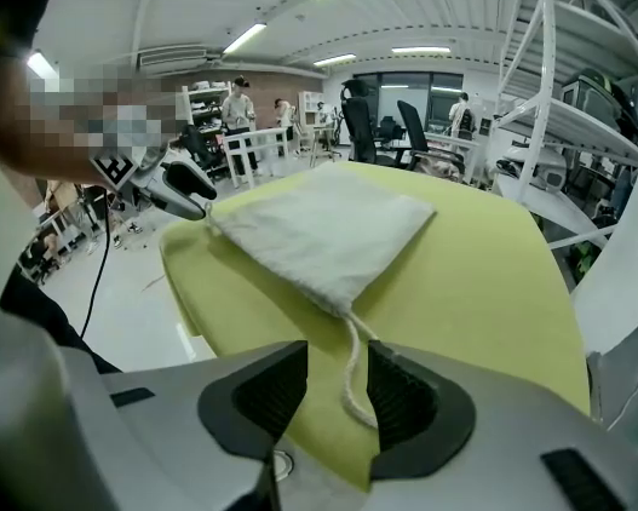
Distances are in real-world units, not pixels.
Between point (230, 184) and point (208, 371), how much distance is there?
3.454 metres

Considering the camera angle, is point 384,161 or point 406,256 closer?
point 406,256

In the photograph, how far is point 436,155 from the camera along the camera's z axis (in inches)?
35.11

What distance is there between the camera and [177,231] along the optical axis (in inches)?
11.60

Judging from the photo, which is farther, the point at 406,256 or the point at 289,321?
the point at 406,256

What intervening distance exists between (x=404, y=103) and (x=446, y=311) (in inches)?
57.32

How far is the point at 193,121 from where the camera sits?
2.865 meters

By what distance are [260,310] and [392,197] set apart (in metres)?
0.289

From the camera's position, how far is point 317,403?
3.86 inches

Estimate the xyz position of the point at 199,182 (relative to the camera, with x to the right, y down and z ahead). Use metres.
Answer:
(-0.208, -0.124, 0.276)

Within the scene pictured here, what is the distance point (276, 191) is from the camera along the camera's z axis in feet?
1.276

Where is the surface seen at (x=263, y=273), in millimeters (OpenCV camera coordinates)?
(-61, 19, 198)

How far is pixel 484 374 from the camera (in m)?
0.052

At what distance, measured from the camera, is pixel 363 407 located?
0.304 feet

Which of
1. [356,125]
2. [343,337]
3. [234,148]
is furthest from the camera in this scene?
[234,148]

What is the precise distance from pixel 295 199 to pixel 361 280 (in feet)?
0.684

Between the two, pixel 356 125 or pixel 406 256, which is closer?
pixel 406 256

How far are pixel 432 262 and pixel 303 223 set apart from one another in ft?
0.567

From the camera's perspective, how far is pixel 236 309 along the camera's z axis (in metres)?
0.163

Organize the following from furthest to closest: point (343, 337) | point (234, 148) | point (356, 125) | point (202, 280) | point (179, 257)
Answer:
point (234, 148) > point (356, 125) > point (179, 257) > point (202, 280) > point (343, 337)

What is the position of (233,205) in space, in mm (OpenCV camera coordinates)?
(-175, -101, 350)

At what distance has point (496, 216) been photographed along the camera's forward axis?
0.867 ft

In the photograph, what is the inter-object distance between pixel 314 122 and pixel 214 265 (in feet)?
21.216
